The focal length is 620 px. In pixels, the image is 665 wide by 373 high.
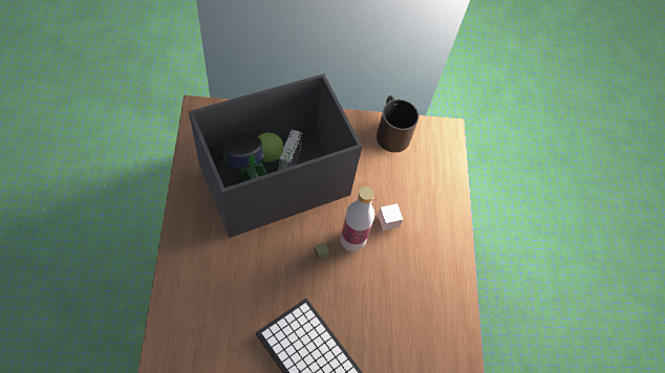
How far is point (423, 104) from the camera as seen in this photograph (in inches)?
83.34

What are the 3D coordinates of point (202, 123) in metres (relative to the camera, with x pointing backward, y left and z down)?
(-1.344, 0.271, -0.133)

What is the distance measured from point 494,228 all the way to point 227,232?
4.161ft

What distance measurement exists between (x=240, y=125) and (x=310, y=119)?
18.4cm

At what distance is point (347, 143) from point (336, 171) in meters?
0.068

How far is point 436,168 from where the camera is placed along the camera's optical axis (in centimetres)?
155.0

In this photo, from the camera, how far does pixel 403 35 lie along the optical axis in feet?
5.988

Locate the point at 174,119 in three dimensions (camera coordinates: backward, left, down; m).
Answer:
(-2.446, 0.599, -0.253)

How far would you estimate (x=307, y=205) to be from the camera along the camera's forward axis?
4.730 ft

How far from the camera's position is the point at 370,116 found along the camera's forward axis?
63.23 inches

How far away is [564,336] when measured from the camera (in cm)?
216.1

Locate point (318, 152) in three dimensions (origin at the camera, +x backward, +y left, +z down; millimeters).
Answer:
(-1538, 34, -83)

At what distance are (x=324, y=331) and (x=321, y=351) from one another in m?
0.044

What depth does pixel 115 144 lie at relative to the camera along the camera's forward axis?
7.790ft

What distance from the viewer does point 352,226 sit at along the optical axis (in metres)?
1.316

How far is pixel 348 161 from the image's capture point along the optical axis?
1.334 metres
